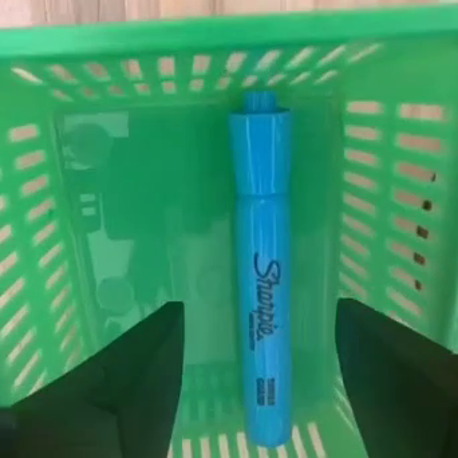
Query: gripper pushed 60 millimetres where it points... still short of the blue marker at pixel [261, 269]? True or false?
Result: False.
